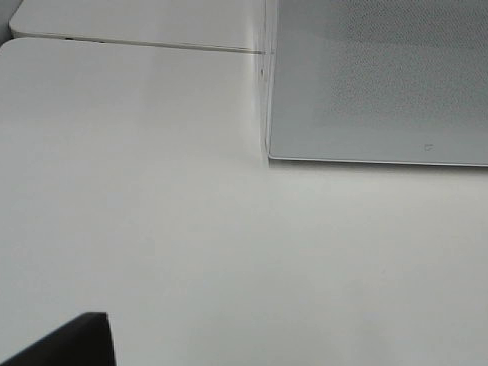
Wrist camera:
Say whether the microwave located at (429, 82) is less than 20 cm from the pincer tips. Return a boolean.

False

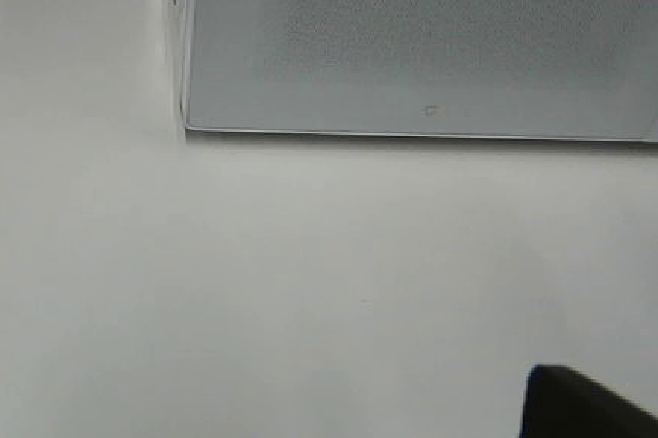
Say whether the microwave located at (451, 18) is less than 100 cm from the pincer tips. Return a boolean.

True

